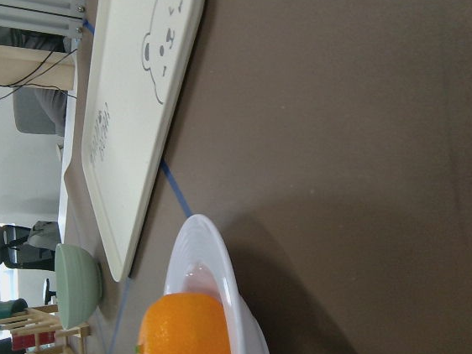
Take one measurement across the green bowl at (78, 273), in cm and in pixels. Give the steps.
True size ~ 11.7 cm
Opposite edges: (76, 245), (81, 322)
Apparent size = sqrt((81 - 76)**2 + (322 - 245)**2) = 77 px
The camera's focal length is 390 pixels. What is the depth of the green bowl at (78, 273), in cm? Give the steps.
Depth = focal length * true size / apparent size = 390 * 11.7 / 77 = 59.3 cm
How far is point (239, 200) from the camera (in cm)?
25.4
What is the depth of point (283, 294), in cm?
21.7
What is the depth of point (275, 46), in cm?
21.6
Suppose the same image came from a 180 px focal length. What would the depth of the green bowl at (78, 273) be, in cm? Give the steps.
Depth = focal length * true size / apparent size = 180 * 11.7 / 77 = 27.4 cm
